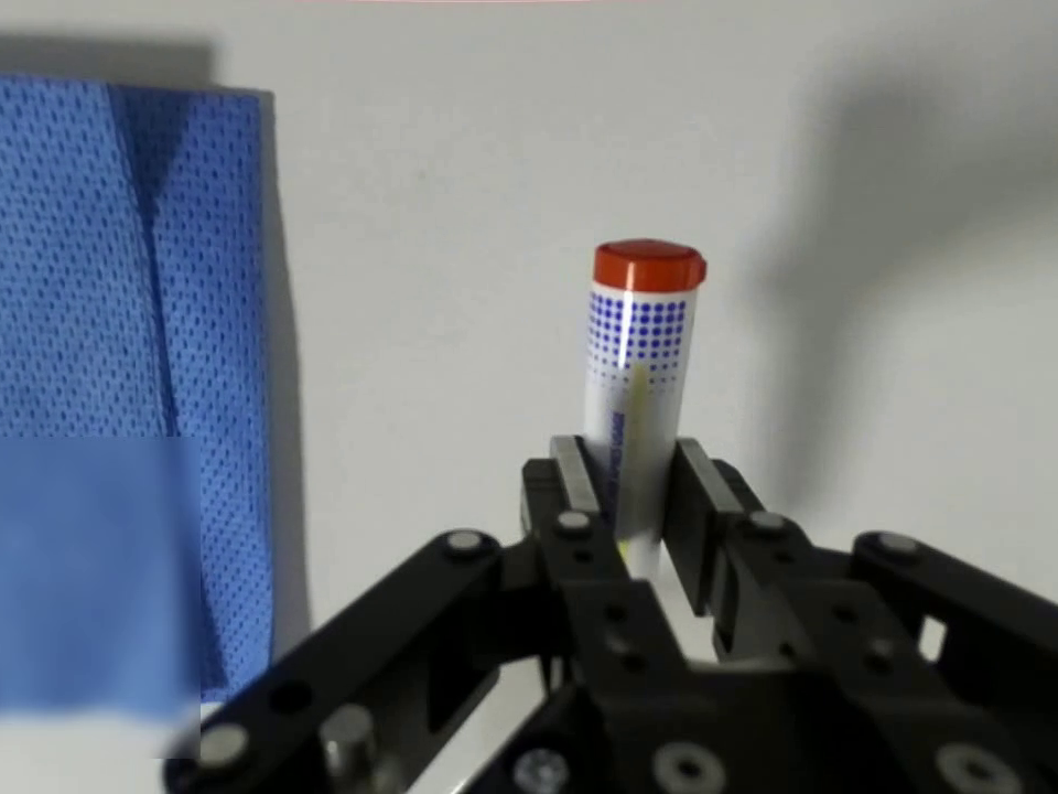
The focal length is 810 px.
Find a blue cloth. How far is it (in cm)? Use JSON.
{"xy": [25, 213], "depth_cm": 19.1}
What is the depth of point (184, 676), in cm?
25.2
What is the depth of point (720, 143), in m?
0.215
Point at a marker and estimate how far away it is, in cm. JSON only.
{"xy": [647, 277], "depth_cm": 14.2}
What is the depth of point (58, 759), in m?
0.271
